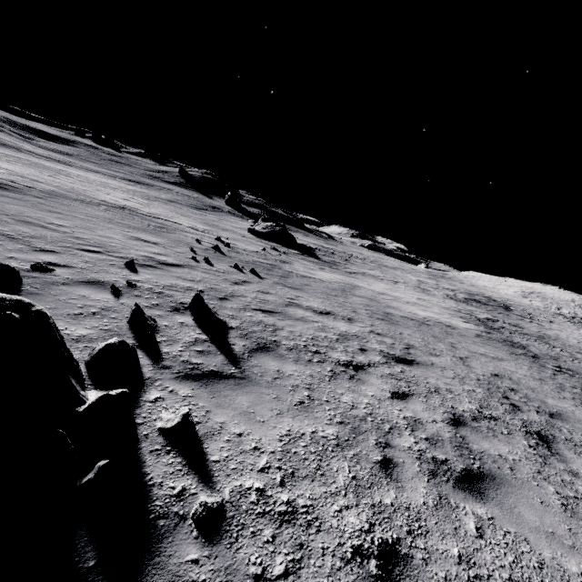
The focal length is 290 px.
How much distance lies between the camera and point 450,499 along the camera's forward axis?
12.1 ft

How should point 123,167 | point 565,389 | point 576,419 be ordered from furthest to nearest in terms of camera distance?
point 123,167 → point 565,389 → point 576,419

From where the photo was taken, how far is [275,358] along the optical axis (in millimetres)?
5828

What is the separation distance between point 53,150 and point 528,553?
242ft

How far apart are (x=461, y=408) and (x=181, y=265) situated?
9.25m

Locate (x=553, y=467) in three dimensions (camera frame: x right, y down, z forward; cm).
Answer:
(471, 317, 522)

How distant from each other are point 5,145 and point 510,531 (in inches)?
2150

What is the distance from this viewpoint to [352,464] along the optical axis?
3732 mm

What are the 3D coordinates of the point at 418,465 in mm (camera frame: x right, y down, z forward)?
(1813, 2471, 4129)

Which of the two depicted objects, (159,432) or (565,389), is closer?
(159,432)

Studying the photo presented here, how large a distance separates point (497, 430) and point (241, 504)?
5.72 metres

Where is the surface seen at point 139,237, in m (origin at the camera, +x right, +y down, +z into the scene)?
(-6.35, -2.23, 12.21)

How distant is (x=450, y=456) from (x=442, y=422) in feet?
3.41

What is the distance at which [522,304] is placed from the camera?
5044 centimetres

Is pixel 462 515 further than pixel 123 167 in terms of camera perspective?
No

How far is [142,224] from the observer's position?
51.0ft

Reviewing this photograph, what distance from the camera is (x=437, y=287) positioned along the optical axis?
38.1 metres

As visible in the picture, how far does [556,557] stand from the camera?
11.0ft

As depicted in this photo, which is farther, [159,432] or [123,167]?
[123,167]

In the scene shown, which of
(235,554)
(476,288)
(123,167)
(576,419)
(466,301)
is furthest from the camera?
(123,167)

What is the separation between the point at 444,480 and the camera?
157 inches

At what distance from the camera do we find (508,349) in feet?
47.1

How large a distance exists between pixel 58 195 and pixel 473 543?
67.7 ft
